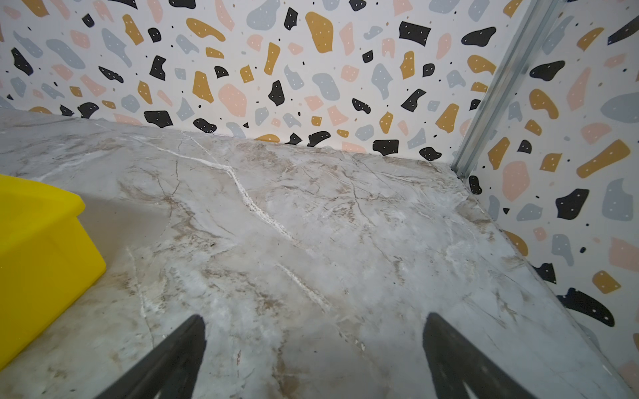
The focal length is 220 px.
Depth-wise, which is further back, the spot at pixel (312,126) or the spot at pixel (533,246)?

spot at pixel (312,126)

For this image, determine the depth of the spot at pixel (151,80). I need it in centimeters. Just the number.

44.2

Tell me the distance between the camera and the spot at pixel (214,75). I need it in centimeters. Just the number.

43.3

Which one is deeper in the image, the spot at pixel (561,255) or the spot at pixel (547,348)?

spot at pixel (561,255)

